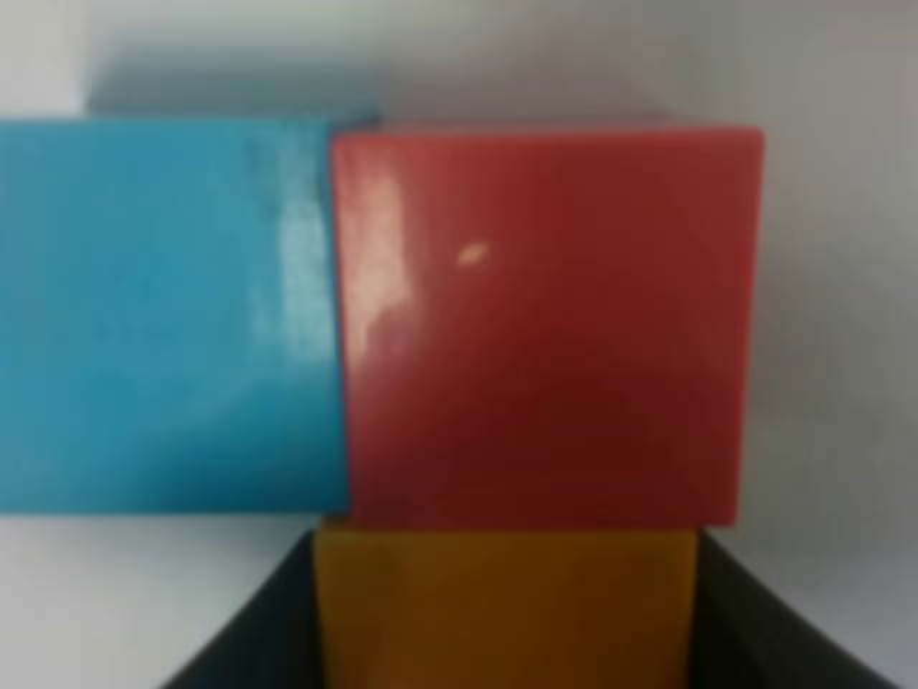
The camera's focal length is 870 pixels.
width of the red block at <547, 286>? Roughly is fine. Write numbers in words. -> five centimetres
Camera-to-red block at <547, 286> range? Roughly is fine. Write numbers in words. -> ten centimetres
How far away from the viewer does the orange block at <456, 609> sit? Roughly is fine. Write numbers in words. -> eleven centimetres
